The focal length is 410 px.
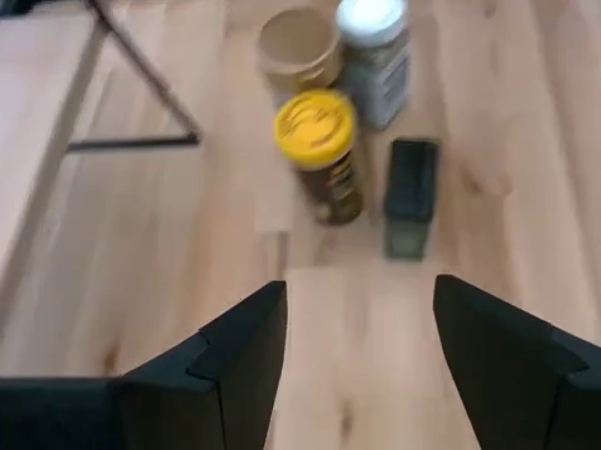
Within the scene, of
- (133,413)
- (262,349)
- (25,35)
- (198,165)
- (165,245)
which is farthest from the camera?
(198,165)

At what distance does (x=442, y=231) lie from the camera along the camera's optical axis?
0.312 m

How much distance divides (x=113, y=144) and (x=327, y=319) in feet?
0.913

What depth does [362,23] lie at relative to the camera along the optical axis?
0.270 meters

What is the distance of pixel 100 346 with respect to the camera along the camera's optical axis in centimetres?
33.0

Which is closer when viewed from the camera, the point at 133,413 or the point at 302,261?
the point at 133,413

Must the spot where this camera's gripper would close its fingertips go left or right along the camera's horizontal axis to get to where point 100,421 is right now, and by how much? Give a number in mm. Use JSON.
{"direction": "left", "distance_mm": 34}

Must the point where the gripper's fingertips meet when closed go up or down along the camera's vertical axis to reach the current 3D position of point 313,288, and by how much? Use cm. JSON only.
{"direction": "down", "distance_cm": 2.9}

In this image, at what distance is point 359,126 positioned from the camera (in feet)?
1.197

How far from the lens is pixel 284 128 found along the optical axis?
0.246 meters

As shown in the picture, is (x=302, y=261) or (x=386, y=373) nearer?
(x=386, y=373)

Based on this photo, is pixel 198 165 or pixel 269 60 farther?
pixel 198 165

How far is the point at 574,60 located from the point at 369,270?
0.270 m

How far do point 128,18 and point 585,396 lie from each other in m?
0.565

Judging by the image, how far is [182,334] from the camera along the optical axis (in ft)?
1.053

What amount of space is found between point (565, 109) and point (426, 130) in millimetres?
119

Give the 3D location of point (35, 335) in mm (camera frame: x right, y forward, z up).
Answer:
(-219, 345, -92)

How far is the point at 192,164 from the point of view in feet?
1.265

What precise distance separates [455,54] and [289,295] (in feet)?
0.900

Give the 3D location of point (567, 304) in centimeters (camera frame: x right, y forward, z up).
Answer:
(18.8, 27.2, -5.6)

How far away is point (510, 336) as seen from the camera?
0.070m

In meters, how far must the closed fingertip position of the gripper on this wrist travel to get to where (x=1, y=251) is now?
0.184

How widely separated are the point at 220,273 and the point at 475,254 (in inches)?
7.90

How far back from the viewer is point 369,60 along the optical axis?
0.286 m

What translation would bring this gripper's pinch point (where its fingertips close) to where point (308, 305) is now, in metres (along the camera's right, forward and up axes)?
(-0.010, 0.201, -0.042)

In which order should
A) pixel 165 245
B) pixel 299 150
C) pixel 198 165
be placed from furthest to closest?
pixel 198 165 → pixel 165 245 → pixel 299 150

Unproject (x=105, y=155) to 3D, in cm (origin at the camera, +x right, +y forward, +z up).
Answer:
(-19.1, 41.0, 6.8)
